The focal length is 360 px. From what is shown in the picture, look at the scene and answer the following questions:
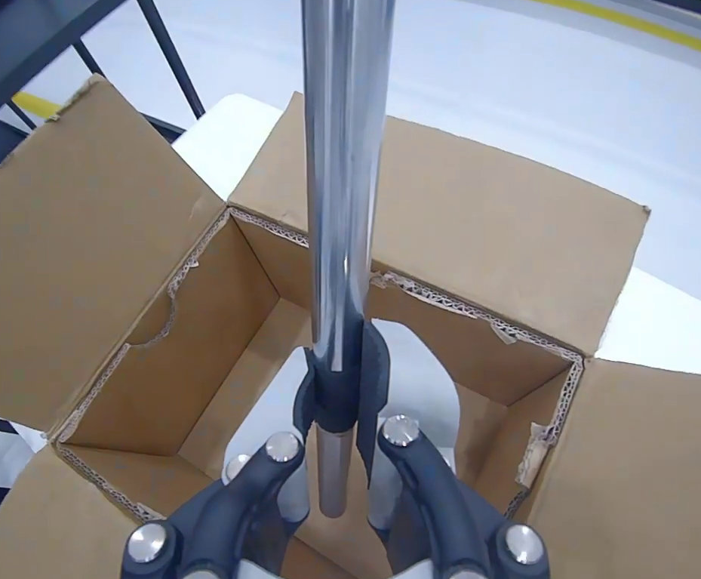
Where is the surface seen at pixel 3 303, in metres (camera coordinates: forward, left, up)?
(0.224, 0.218, -0.008)

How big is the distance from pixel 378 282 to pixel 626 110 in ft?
5.532

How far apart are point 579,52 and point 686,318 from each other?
1690 millimetres

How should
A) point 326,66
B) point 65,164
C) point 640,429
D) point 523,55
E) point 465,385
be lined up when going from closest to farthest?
point 326,66 < point 640,429 < point 65,164 < point 465,385 < point 523,55

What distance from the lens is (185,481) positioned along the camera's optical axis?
30.1cm

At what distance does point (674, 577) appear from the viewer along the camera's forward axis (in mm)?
144

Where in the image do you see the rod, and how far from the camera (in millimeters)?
(343,161), 91 millimeters

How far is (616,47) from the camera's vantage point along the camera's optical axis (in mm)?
1574

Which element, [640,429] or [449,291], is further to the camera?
[449,291]

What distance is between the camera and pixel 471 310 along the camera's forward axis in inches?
9.85

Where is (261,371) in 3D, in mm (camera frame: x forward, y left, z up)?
(405, 101, -98)

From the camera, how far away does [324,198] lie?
0.316ft

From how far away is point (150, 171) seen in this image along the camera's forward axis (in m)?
0.282

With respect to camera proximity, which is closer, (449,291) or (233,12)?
(449,291)

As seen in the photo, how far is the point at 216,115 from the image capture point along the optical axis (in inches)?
24.80

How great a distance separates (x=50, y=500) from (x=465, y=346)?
304 mm

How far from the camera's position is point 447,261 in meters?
0.266

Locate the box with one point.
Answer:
[484, 237]

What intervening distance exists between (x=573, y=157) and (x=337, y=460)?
5.065 ft
